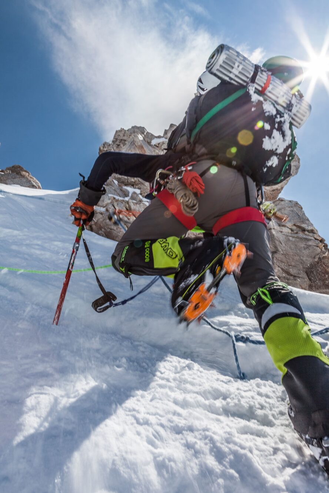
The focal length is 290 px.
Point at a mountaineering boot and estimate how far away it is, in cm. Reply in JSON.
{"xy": [196, 273], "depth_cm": 92.2}
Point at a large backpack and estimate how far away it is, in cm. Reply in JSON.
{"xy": [238, 132], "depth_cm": 104.7}
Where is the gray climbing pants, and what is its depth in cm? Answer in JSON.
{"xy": [206, 217], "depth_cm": 113.5}
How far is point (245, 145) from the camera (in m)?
1.058
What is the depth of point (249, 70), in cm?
104.7
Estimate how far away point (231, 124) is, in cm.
104.3
